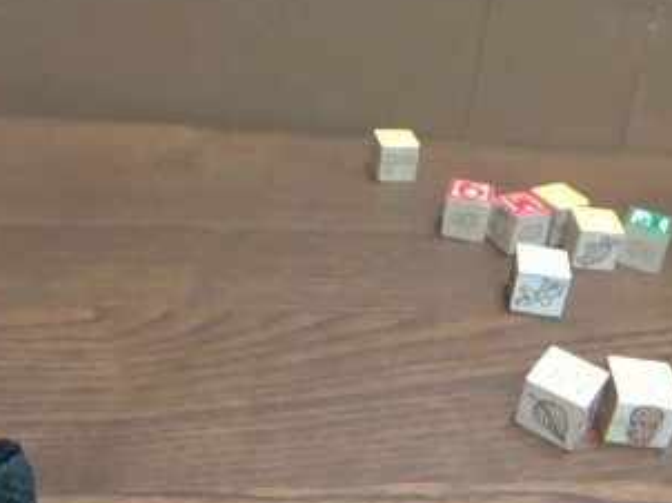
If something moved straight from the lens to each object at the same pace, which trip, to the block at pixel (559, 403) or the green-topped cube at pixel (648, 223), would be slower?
the green-topped cube

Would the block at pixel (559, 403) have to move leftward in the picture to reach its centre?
yes

